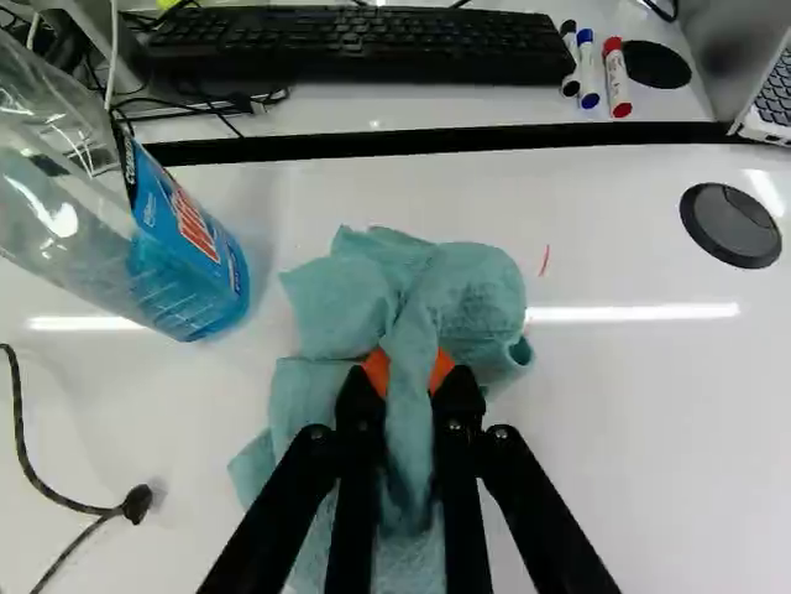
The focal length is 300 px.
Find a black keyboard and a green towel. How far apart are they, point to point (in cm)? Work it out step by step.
Black keyboard: pixel (281, 43), depth ~ 29.0 cm
Green towel: pixel (397, 291), depth ~ 16.0 cm
Offset across the image ~ 28.2 cm
Depth offset = 29.0 - 16.0 = 13.0 cm
Straight-line distance = sqrt(offset across the image**2 + depth offset**2) = sqrt(28.2**2 + 13.0**2) = 31.1 cm
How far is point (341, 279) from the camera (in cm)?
16.8
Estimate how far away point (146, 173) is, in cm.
14.5
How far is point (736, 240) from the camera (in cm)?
24.3
